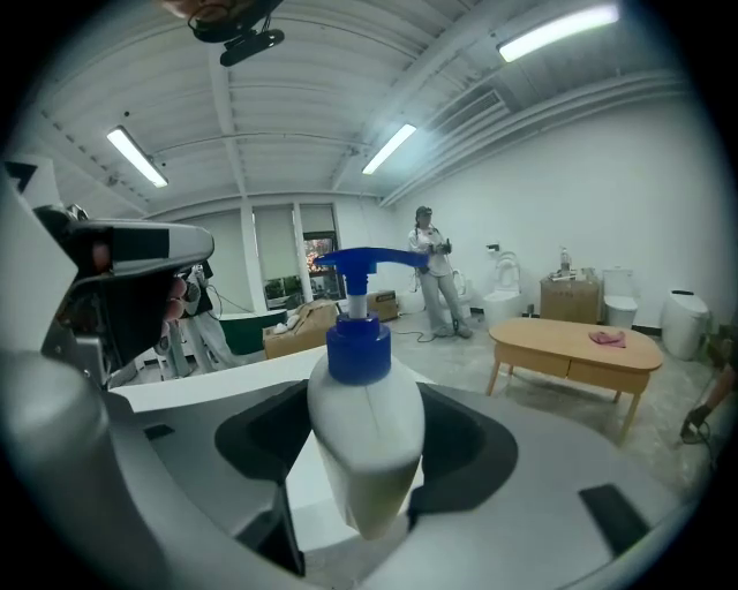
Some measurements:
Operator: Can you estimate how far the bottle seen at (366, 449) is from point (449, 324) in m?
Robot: 2.45 m
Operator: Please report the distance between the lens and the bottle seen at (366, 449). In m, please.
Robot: 0.08 m
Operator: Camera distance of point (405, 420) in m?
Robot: 0.08 m
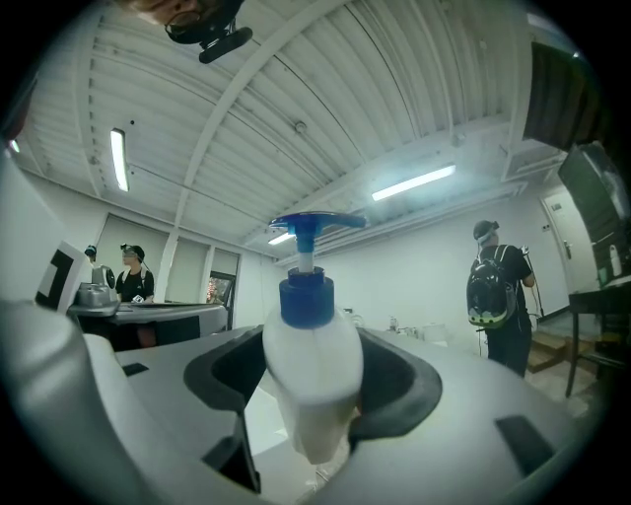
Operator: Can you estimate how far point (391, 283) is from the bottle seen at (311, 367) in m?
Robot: 3.11 m
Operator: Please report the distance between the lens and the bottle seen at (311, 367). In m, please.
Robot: 0.08 m
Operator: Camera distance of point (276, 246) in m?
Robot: 4.19 m
